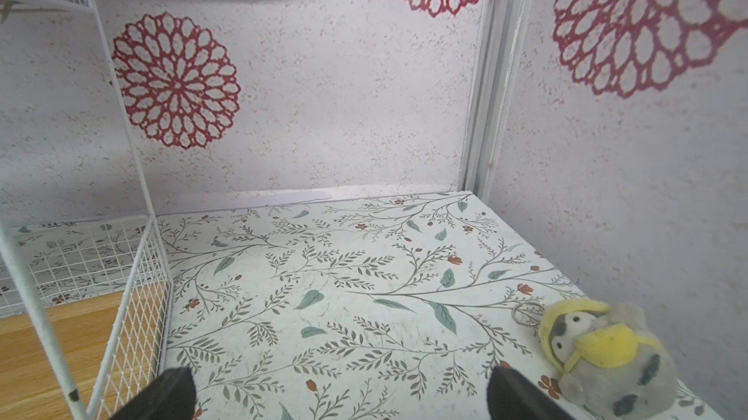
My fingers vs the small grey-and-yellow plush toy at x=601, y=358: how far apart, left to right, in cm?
Right by 16.8 cm

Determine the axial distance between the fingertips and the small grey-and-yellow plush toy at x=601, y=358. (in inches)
Around 3.3 in

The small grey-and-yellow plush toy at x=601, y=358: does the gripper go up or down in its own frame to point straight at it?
Down

